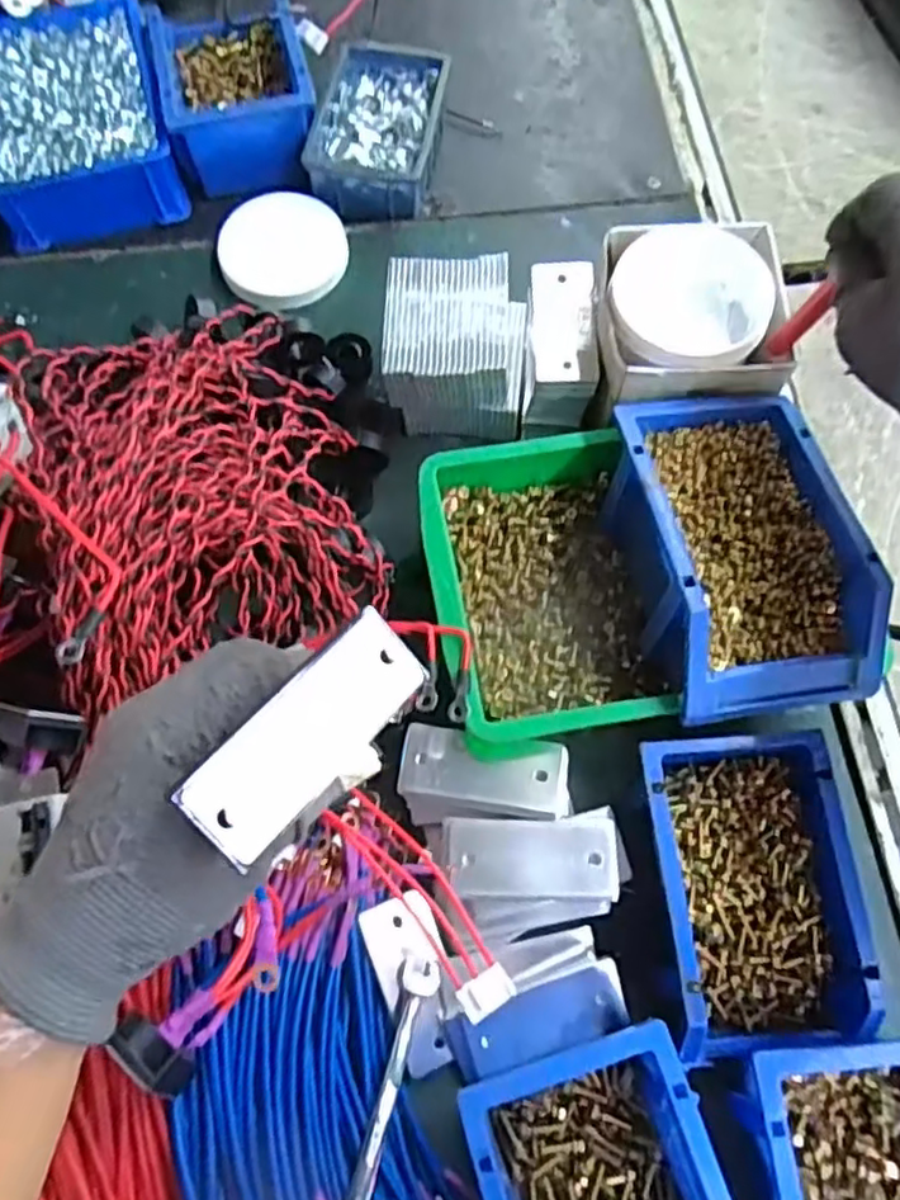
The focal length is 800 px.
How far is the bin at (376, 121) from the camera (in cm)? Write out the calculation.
Edges: (383, 44), (346, 222)
True span: about 15.3 cm
Apparent span = sqrt((383 - 346)^2 + (222 - 44)^2) = 182 px
Distance from the camera = focal length * true span / apparent span = 800 * 15.3 / 182 = 67.3 cm
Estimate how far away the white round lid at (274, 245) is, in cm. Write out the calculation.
Edges: (215, 252), (349, 252)
True span: about 10.6 cm
Apparent span = 349 - 215 = 134 px
Distance from the camera = focal length * true span / apparent span = 800 * 10.6 / 134 = 63.3 cm
